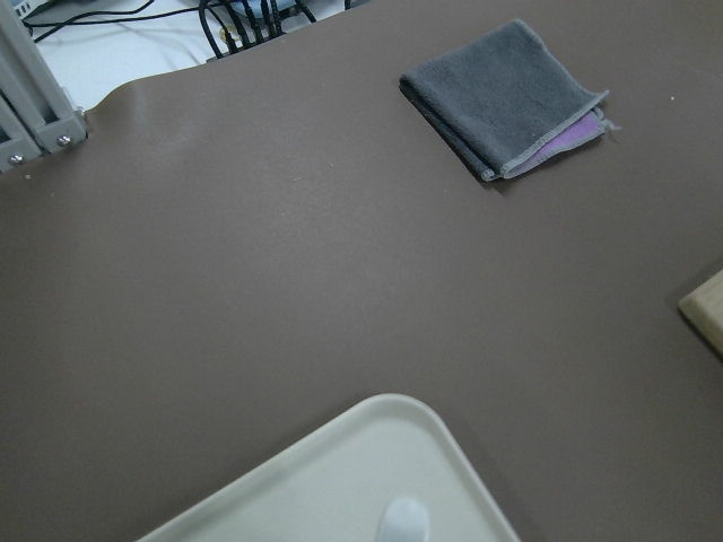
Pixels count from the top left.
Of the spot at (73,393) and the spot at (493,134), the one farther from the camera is the spot at (493,134).
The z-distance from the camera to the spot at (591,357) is 32.6 centimetres.
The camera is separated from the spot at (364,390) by 30.9 centimetres.
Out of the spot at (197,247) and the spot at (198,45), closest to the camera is the spot at (197,247).
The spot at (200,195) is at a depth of 36.6 centimetres.
